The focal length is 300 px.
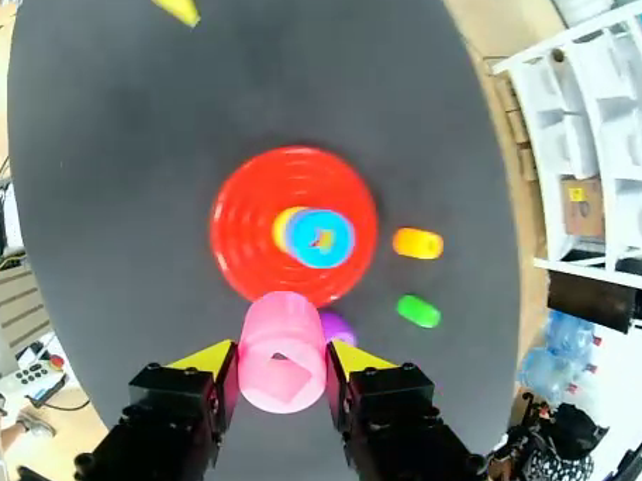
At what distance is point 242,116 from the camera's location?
0.948 feet

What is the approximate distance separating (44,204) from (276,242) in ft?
0.945

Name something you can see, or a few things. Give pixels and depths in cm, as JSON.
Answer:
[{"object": "pink cylinder", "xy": [283, 356], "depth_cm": 9.5}]

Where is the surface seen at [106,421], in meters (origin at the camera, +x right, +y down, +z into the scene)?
(-0.290, 0.257, 0.275)

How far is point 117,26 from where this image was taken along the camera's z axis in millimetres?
231

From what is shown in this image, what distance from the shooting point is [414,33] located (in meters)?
0.327

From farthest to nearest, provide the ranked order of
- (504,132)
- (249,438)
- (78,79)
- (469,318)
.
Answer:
(504,132) → (469,318) → (249,438) → (78,79)

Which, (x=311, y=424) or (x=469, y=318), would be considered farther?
(x=469, y=318)

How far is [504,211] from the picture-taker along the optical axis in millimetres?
391

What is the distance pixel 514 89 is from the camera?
116.1cm

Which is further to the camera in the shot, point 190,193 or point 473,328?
point 473,328

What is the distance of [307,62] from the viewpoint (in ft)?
0.980

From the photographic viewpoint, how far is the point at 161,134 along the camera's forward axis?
268 millimetres

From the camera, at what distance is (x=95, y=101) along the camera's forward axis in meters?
0.241

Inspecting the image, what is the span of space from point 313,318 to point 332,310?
0.703 feet

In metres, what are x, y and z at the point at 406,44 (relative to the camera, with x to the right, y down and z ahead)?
(0.121, -0.262, 0.326)

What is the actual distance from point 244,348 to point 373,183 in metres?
0.270

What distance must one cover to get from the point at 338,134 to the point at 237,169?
0.387 feet
